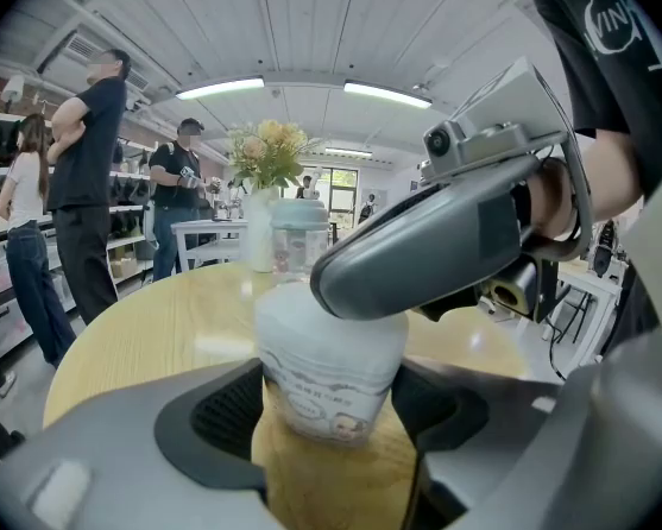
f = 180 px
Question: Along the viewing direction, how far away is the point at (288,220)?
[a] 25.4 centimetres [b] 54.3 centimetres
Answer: a

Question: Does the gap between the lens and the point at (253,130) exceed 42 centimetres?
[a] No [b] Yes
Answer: a

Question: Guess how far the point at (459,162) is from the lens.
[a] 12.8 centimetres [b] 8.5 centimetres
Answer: b

